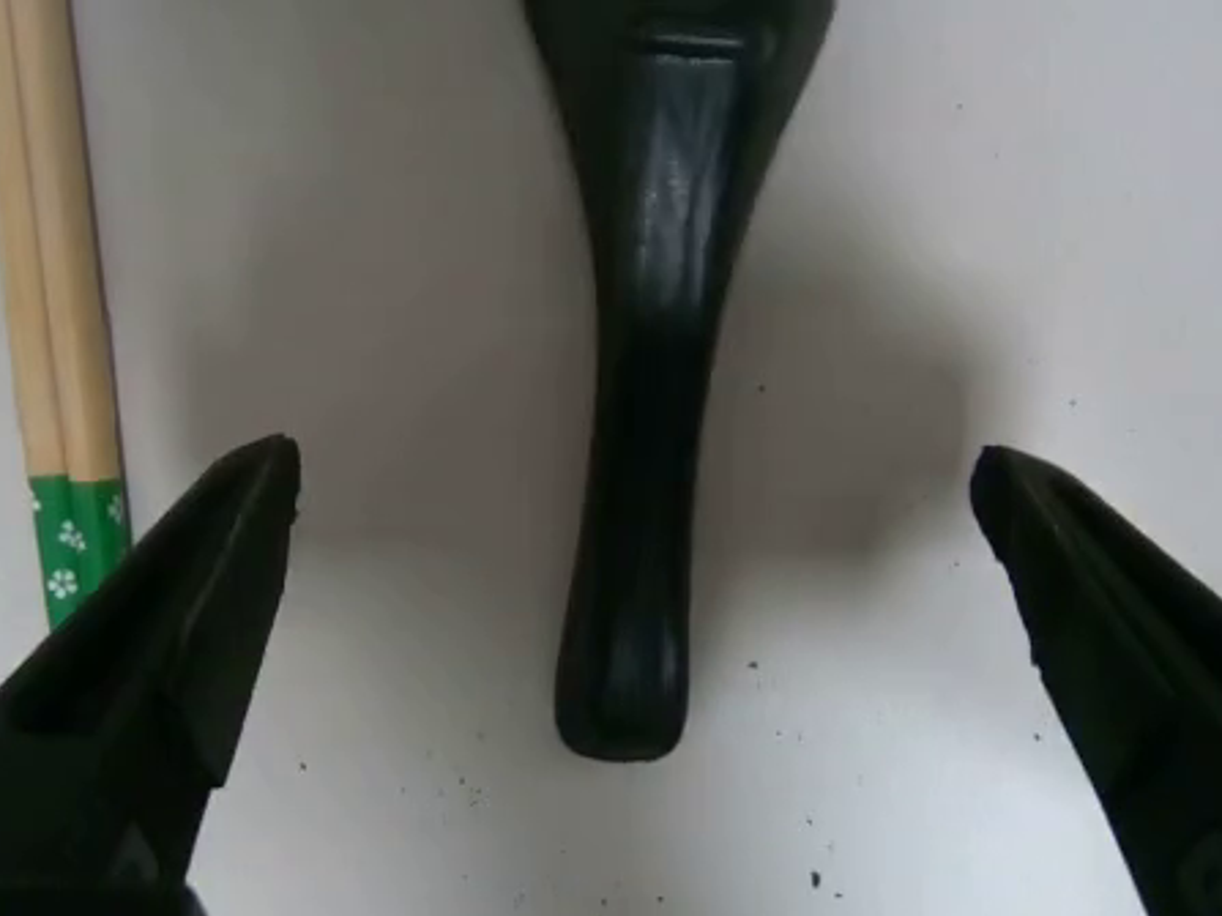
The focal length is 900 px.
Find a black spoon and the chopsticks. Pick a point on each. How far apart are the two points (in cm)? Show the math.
Black spoon: at (649, 277), depth ~ 12.7 cm
Chopsticks: at (47, 277), depth ~ 13.7 cm
Offset across the image ~ 9.1 cm
Depth offset = 13.7 - 12.7 = 1.0 cm
Total distance = sqrt(offset across the image**2 + depth offset**2) = sqrt(9.1**2 + 1.0**2) = 9.2 cm
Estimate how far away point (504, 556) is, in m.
0.15
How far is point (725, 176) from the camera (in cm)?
12.4
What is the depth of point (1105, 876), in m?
0.16
